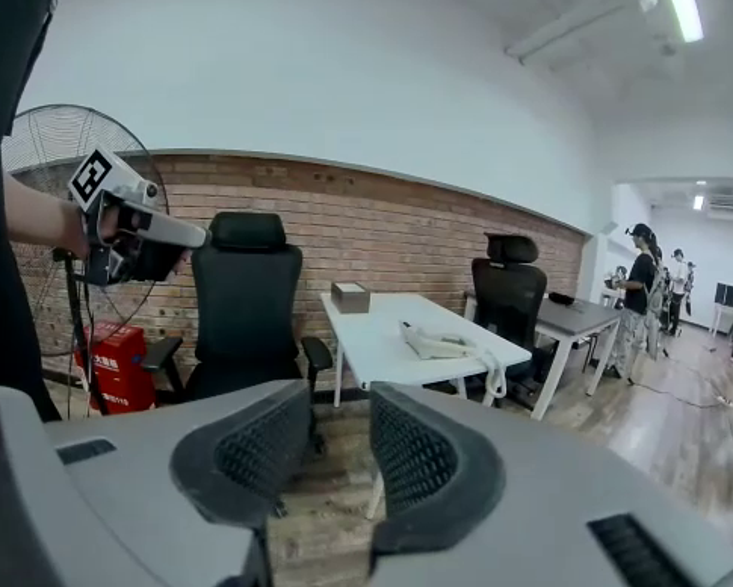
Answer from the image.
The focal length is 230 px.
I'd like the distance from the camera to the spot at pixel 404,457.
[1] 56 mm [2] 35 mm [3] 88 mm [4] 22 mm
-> [3]
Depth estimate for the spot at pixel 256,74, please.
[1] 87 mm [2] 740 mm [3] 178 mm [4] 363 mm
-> [2]
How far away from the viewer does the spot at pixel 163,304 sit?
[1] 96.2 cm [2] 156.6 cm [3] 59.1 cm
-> [1]
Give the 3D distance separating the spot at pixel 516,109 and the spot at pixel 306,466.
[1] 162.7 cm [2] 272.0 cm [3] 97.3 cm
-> [2]
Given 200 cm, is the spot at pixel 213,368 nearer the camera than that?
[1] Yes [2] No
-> [1]
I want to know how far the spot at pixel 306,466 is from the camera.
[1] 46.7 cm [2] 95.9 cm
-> [2]
